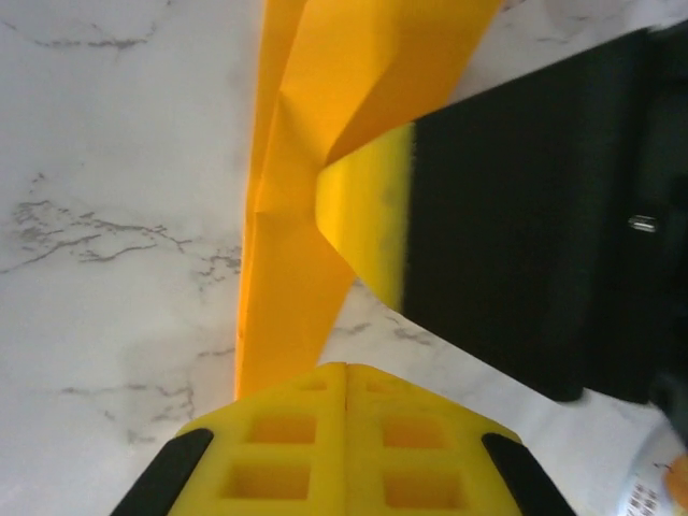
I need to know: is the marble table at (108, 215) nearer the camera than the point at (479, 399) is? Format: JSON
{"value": true}

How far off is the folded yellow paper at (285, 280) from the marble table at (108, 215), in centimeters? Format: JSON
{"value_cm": 4.2}

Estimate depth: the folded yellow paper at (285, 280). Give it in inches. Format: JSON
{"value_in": 4.2}

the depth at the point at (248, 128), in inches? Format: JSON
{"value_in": 3.9}

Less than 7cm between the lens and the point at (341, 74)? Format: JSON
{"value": false}

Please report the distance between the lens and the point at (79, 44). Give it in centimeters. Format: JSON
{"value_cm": 8.1}

